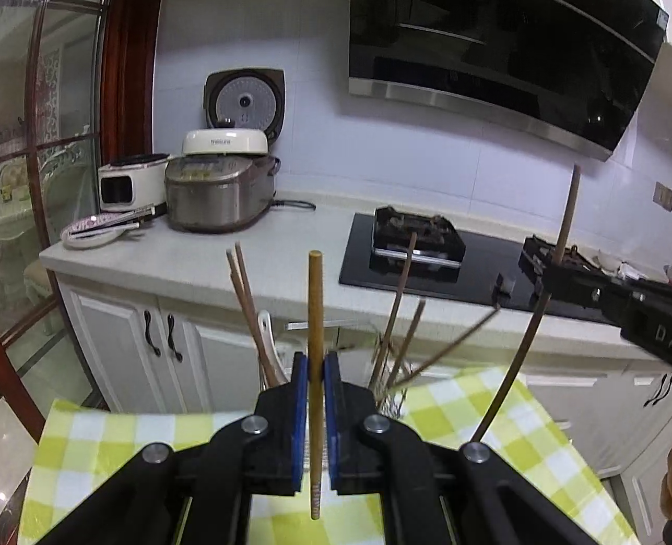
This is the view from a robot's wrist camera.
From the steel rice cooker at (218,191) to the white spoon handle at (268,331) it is 48.8 cm.
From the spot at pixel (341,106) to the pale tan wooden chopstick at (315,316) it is 96.2 cm.
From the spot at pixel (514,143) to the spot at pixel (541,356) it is 70.3 cm.
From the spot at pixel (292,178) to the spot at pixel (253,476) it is 104.9 cm.
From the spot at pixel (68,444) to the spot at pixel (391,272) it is 64.5 cm.
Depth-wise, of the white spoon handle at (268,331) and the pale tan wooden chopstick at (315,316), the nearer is the pale tan wooden chopstick.
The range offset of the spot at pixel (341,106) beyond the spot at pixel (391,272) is 27.6 cm.
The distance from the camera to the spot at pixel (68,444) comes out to 28.1 cm.
